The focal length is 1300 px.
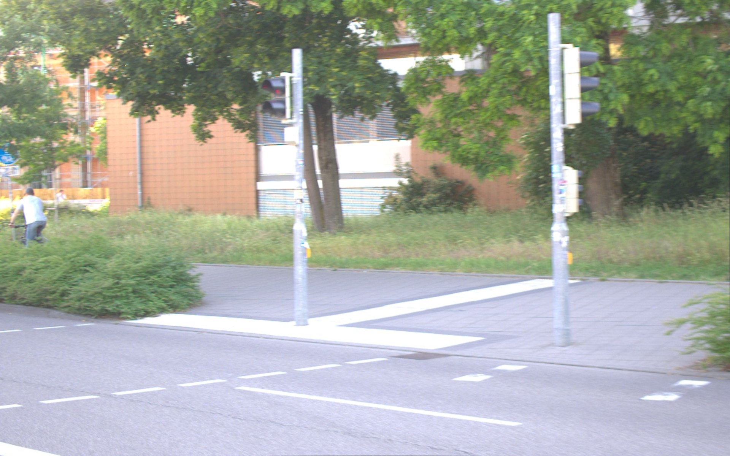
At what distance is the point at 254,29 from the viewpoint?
2530 centimetres

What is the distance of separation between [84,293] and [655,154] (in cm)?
2055

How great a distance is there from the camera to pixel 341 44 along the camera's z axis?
77.9 feet

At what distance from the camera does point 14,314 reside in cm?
2012

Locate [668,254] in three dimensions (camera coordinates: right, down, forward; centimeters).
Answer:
(493, 50, 2096)

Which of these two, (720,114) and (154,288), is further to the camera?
(720,114)

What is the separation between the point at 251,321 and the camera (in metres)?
17.6

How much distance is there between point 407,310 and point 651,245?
5.33 meters

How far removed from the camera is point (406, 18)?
22.6 meters

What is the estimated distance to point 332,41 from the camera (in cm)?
2375

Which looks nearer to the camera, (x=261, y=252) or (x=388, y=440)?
(x=388, y=440)

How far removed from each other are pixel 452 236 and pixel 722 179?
29.9 ft

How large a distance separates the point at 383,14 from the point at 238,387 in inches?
473

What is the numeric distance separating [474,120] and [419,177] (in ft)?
51.8

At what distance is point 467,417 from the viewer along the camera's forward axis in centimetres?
977

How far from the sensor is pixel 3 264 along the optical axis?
2125 cm

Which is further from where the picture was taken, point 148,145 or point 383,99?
point 148,145

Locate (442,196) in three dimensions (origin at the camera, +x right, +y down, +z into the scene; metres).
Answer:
(2.35, -0.78, 38.26)

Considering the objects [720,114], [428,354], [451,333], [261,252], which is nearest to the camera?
[428,354]

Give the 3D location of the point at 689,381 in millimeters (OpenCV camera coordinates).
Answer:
(2900, 1399, 11567)

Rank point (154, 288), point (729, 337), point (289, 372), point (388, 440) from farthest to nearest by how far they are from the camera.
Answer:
point (154, 288)
point (289, 372)
point (729, 337)
point (388, 440)

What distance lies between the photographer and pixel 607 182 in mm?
27456

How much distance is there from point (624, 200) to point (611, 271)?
670cm
